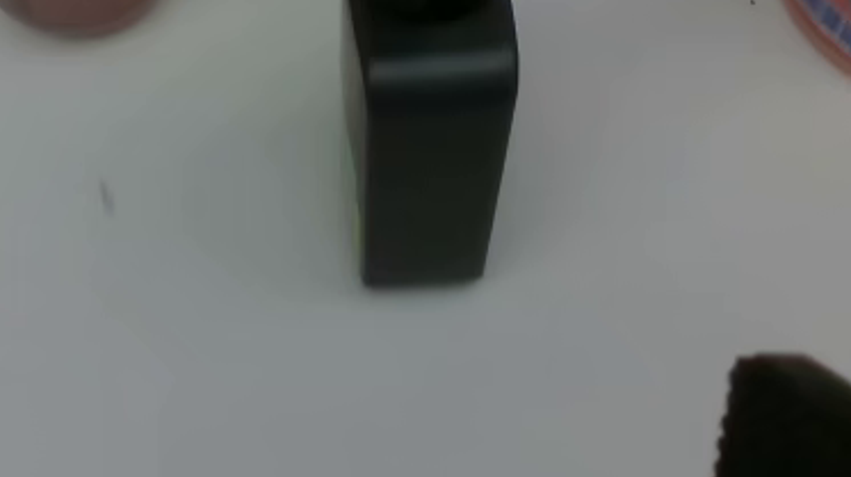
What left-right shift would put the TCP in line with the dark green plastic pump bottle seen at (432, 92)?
Close to 3.8 cm to the right.
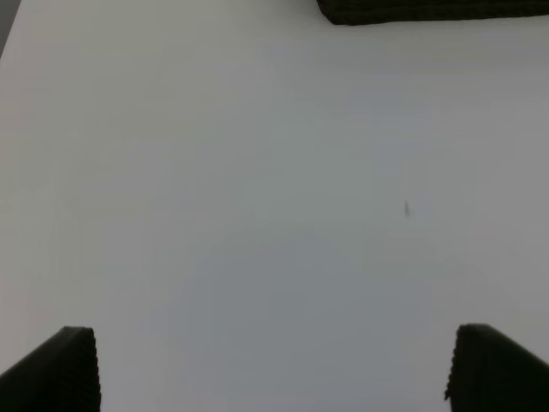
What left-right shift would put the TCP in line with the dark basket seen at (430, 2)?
Close to 13.6 cm to the right.
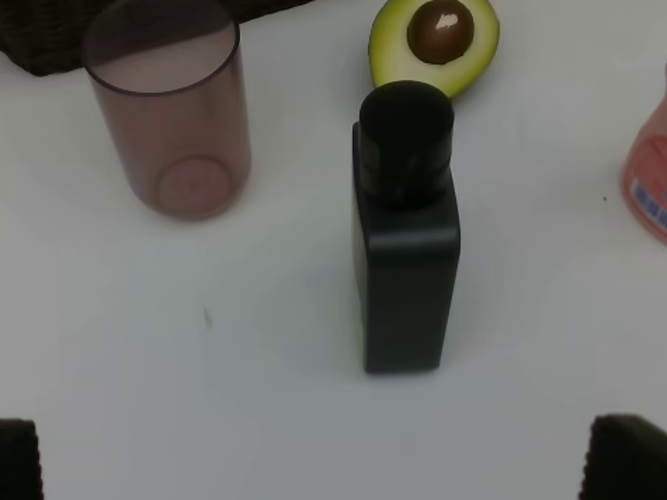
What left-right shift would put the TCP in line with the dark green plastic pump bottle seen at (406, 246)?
Close to 3.6 cm to the right.
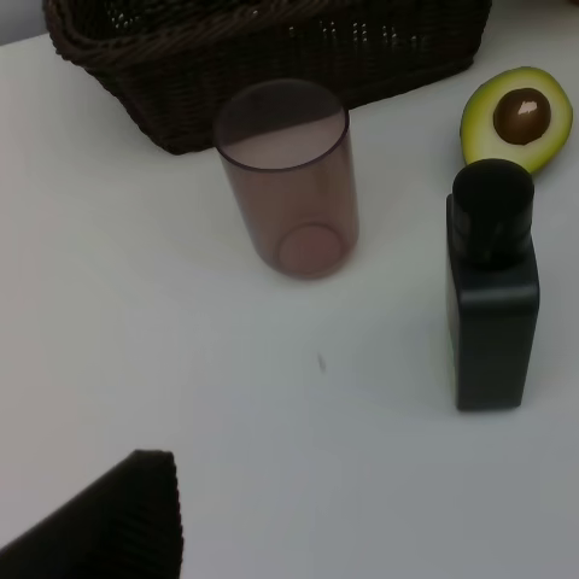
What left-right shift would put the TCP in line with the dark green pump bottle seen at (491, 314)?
Close to 3.8 cm to the right.
